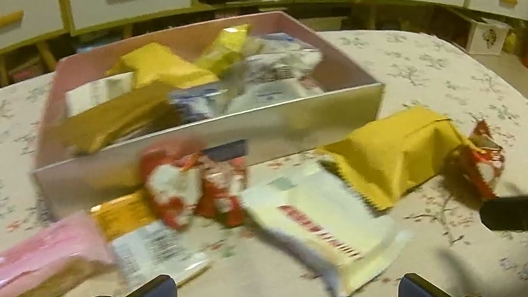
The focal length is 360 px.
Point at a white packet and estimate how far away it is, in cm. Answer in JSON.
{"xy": [327, 232], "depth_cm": 19.3}
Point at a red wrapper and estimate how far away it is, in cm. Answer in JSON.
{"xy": [477, 159], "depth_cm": 22.2}
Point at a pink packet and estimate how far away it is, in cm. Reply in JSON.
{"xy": [42, 269], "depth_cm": 15.5}
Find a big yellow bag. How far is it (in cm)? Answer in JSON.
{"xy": [393, 156], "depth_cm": 20.6}
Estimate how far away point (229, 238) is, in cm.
20.8
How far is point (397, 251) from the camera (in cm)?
19.2
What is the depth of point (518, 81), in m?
1.214
